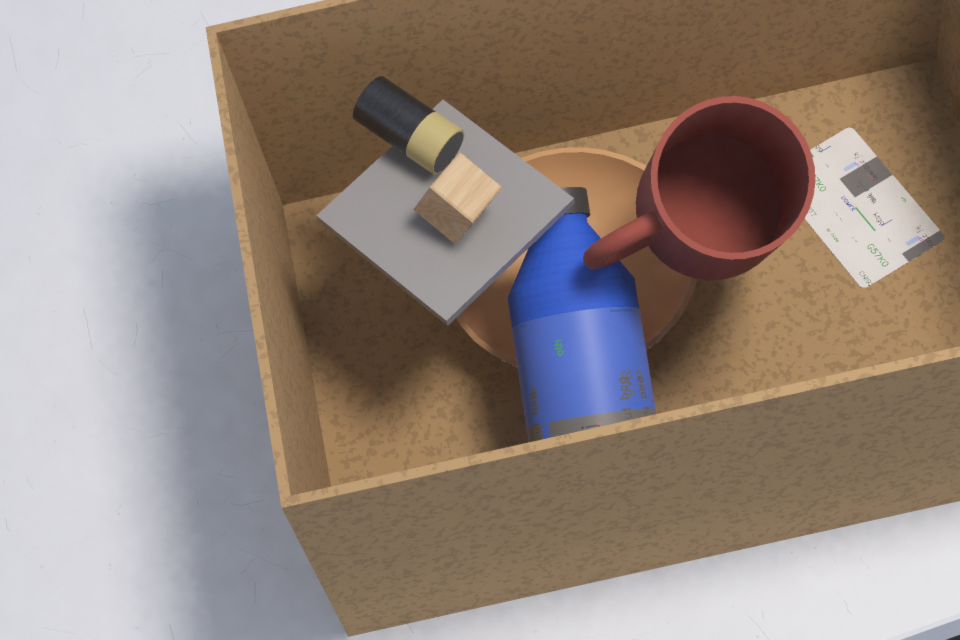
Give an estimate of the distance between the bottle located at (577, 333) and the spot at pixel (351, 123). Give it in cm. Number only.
19.4
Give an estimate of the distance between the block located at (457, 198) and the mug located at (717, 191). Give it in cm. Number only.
13.9
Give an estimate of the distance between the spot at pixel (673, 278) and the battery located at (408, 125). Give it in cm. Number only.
17.8
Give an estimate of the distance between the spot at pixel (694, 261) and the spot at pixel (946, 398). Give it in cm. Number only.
13.4
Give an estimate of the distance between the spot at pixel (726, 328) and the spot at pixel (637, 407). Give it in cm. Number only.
11.8
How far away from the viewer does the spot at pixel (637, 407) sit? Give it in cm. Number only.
103.8
